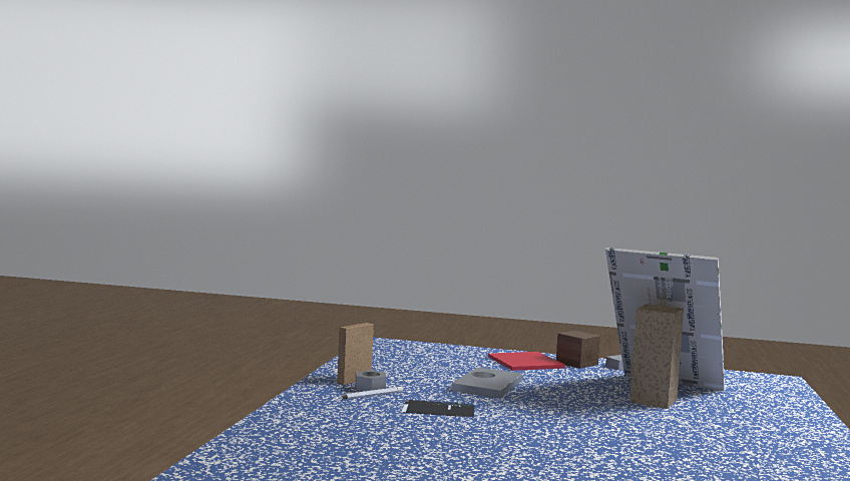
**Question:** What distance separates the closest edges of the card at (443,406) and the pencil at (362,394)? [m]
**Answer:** 0.032 meters.

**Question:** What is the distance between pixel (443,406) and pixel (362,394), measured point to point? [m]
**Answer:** 0.104 meters.

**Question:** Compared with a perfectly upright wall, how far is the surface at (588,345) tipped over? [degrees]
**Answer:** 0°.

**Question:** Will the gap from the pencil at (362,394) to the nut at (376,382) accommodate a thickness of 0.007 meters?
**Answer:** Nope.

